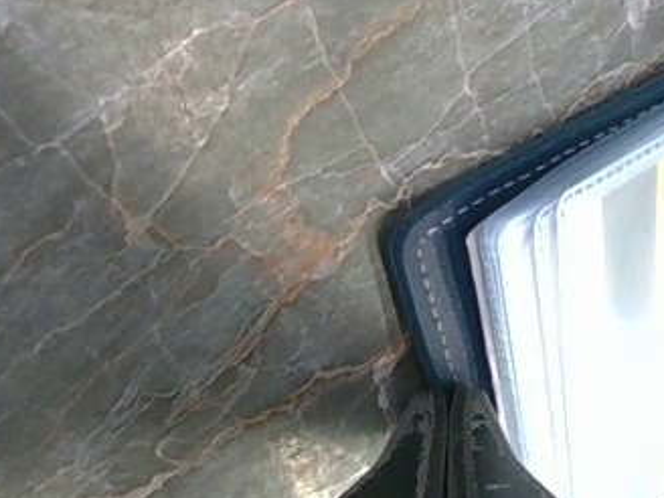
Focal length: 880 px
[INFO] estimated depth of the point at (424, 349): 137 mm
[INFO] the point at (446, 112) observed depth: 125 mm
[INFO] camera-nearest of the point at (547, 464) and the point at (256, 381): the point at (256, 381)
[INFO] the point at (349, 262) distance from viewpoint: 127 mm
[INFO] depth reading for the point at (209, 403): 126 mm
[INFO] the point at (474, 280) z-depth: 132 mm
